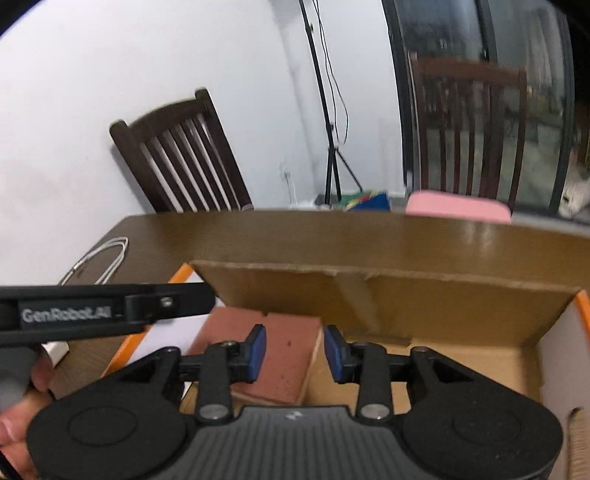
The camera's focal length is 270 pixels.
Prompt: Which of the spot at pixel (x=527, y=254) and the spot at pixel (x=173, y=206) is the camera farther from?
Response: The spot at pixel (x=173, y=206)

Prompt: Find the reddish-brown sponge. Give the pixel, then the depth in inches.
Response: (x=287, y=347), 7.6 inches

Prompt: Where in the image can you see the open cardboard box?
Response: (x=423, y=295)

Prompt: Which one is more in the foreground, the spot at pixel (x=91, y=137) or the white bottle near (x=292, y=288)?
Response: I can't spot any white bottle.

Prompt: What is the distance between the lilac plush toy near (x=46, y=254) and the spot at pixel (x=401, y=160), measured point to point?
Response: This image doesn't seem to have a lilac plush toy in it.

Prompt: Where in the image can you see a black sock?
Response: I don't see any black sock in this image.

